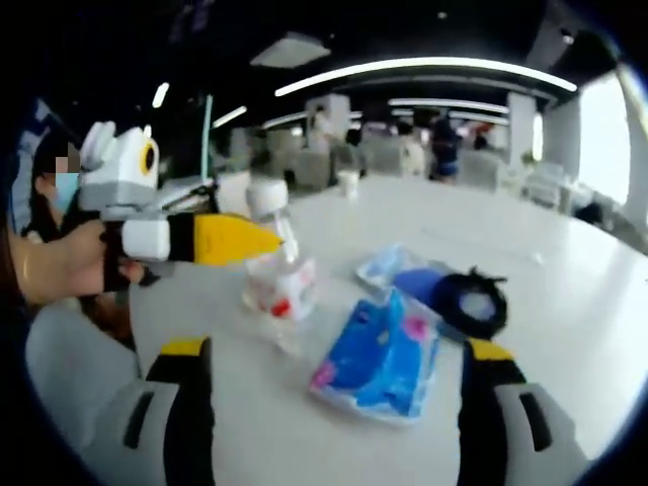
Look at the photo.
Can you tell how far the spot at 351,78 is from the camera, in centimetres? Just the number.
376.8
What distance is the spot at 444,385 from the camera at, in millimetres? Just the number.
158
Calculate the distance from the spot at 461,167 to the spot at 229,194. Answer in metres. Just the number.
2.229
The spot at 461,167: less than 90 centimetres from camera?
Nope.
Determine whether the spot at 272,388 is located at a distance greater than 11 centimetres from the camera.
Yep.
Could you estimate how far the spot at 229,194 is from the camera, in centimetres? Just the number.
171.9
